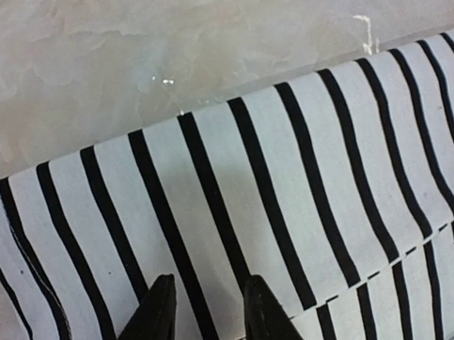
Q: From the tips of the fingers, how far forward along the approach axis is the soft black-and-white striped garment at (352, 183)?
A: 1.4 in
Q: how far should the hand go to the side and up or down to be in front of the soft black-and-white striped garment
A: 2.2 in to the right, 0.6 in up
